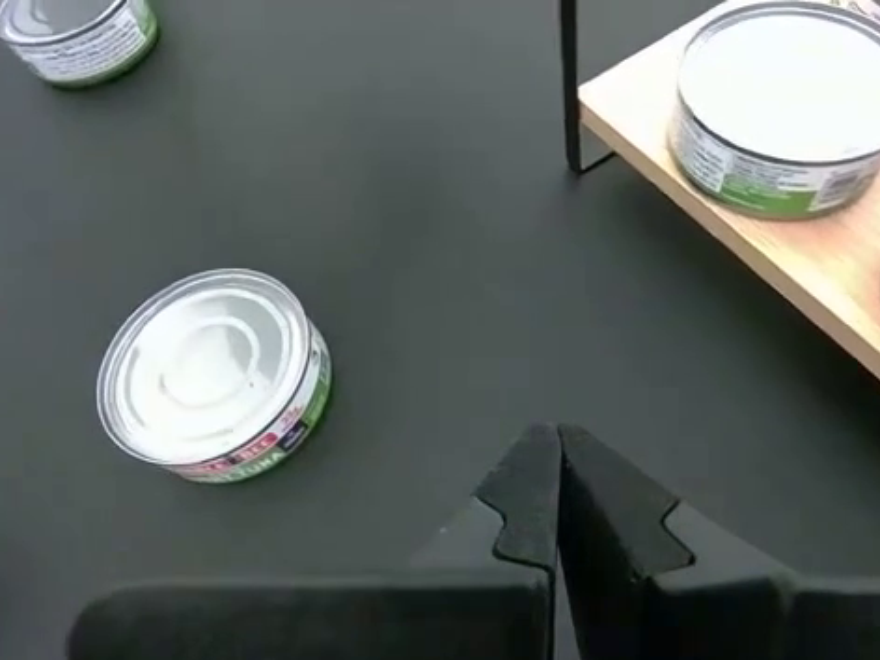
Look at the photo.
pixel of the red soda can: No red soda can visible
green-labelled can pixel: (217, 375)
